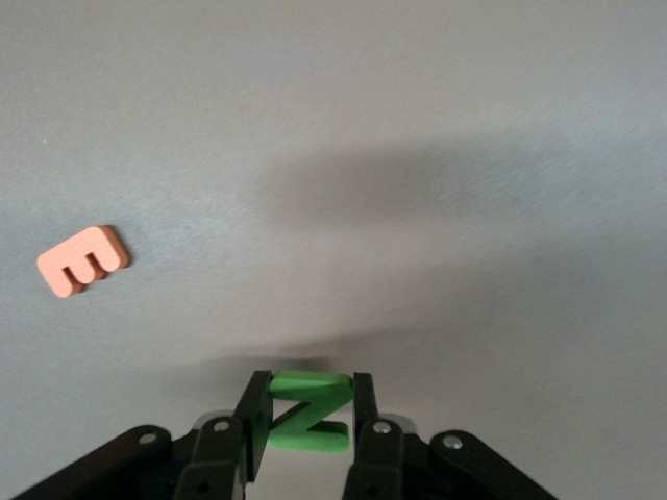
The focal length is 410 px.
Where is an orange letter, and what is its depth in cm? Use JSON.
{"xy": [82, 261], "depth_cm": 16.5}
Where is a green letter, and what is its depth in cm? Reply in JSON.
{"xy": [304, 411], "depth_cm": 15.2}
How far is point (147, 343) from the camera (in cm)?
17.7
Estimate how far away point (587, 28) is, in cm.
16.5
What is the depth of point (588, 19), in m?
0.17
